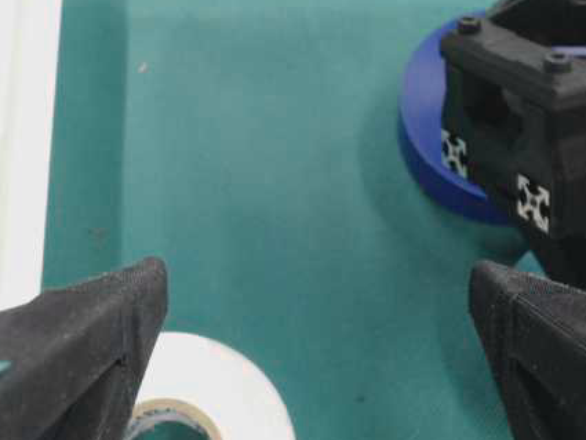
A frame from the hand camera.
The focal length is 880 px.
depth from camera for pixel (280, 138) 30.3 centimeters
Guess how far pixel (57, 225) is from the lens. 28.9 centimeters
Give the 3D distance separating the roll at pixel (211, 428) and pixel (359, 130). 11.7 centimeters
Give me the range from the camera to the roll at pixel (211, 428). 24.4 centimeters
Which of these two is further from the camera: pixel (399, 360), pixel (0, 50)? pixel (0, 50)
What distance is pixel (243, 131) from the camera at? 30.4 centimeters
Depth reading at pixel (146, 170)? 29.8 centimeters
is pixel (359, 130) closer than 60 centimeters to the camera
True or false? true
